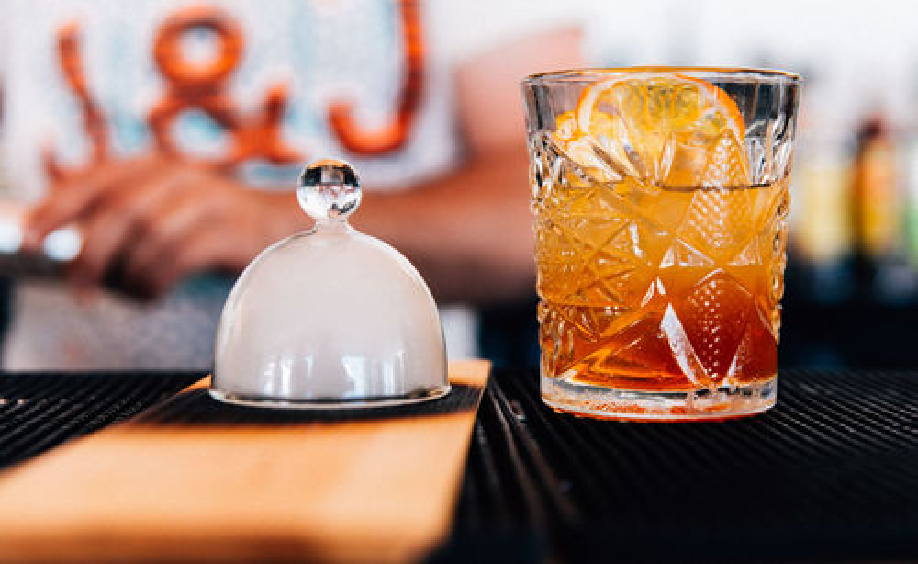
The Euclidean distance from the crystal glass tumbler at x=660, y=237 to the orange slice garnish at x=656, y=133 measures 3 cm.
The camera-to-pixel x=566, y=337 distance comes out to 53 cm.
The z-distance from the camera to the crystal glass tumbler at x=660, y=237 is 51 cm.
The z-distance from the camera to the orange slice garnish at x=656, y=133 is 51 cm.
